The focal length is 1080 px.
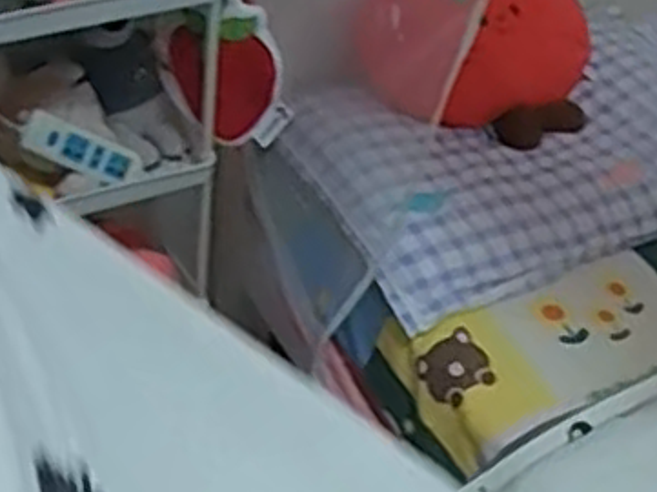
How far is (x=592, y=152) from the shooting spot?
159.6cm

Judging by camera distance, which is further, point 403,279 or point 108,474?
point 403,279

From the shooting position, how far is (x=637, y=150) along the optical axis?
5.250 ft

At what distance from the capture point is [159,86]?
140.4 cm

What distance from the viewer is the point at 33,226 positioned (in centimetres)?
40.8

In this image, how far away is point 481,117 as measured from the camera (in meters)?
1.58

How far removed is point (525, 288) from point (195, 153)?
1.535 feet

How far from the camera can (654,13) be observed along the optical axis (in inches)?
73.93

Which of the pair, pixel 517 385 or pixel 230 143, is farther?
pixel 230 143

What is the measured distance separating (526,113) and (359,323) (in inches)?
17.65

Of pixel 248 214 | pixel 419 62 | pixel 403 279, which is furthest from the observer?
pixel 248 214

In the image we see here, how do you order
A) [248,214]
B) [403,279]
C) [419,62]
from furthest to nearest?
[248,214]
[403,279]
[419,62]

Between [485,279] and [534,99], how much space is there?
349 mm

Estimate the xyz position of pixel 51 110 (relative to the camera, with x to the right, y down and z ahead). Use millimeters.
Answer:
(-368, -181, 1397)

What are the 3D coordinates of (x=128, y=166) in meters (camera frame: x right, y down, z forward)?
(-0.265, -0.105, 1.401)

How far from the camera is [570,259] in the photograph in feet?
4.77

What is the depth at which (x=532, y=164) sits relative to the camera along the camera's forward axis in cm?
155.4

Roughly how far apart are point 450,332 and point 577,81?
534mm

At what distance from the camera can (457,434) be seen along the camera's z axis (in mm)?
1286

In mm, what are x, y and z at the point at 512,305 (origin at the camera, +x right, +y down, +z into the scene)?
(226, 73, 1382)

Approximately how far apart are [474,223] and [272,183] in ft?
0.92

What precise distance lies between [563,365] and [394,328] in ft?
0.66
